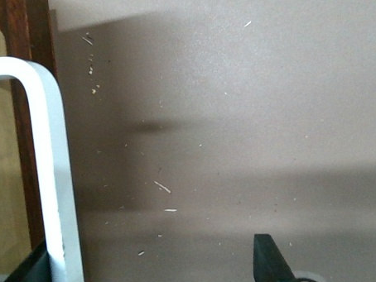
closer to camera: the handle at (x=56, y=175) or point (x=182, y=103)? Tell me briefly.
The handle at (x=56, y=175) is closer.

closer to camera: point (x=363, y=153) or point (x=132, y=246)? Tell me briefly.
Point (x=363, y=153) is closer.

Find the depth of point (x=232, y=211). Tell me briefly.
Estimated at 26.4cm.

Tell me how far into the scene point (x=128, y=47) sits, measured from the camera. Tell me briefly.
About 27.0cm from the camera.

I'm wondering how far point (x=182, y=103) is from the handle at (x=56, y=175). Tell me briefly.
Roughly 15.4cm in a straight line.

